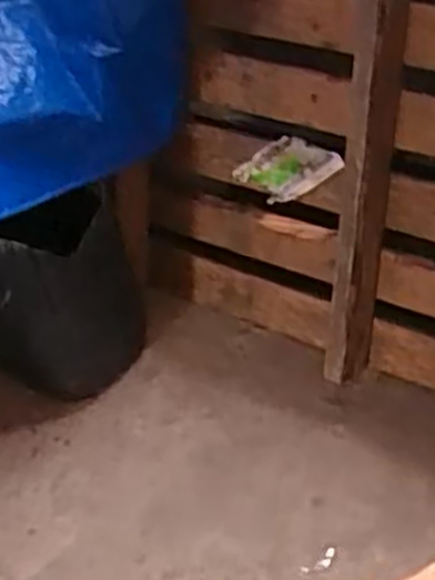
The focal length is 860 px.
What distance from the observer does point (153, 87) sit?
130.0cm

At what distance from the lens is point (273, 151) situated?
1349mm

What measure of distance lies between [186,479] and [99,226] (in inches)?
16.11

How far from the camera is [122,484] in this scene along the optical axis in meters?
1.36

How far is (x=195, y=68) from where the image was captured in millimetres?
1372

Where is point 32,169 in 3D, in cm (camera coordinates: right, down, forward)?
(-25.8, -17.3, 124.8)

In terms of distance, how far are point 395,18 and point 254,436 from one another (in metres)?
0.67

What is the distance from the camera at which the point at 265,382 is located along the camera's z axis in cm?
144.0

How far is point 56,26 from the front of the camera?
4.026ft

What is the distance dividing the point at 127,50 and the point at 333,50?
30.5 centimetres

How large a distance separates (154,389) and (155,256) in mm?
263

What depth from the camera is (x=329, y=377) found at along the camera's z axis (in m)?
1.38

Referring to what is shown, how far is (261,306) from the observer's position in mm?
1463

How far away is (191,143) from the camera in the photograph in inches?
56.47

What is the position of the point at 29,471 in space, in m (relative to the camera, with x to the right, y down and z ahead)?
(-0.282, 0.274, 1.372)

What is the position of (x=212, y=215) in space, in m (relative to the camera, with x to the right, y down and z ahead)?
(-0.007, -0.128, 1.469)

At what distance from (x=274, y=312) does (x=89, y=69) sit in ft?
1.63

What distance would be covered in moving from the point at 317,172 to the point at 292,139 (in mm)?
66
